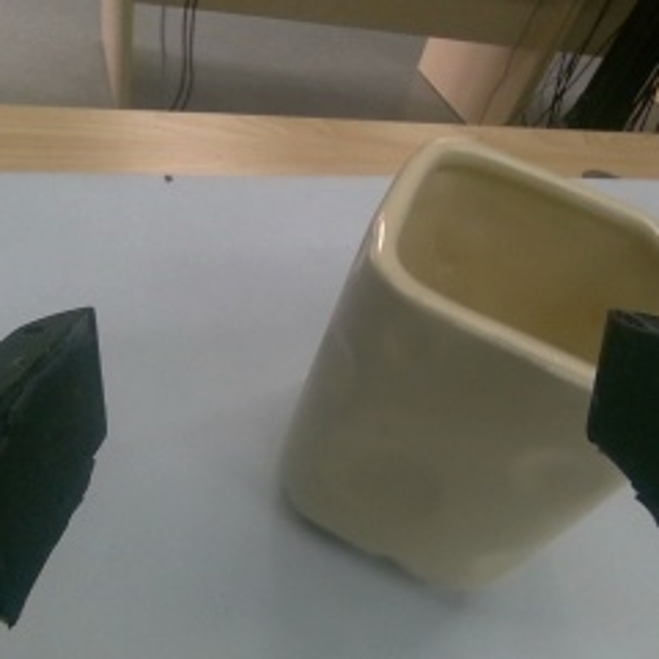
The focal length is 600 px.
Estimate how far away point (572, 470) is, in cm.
13.7
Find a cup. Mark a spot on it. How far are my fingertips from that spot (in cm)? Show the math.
Where the fingertips would meet: pixel (338, 340), depth ~ 11.2 cm
Cup: pixel (446, 468), depth ~ 15.1 cm
Forward = object depth - fingertip depth = 15.1 - 11.2 = 3.9 cm
Right of the fingertips ~ 3.1 cm
Down from the fingertips ~ 3.3 cm
Distance = sqrt(forward**2 + right**2 + down**2) = sqrt(3.9**2 + 3.1**2 + 3.3**2) = 6.0 cm
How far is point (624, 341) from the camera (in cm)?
8.9
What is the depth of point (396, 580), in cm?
19.6
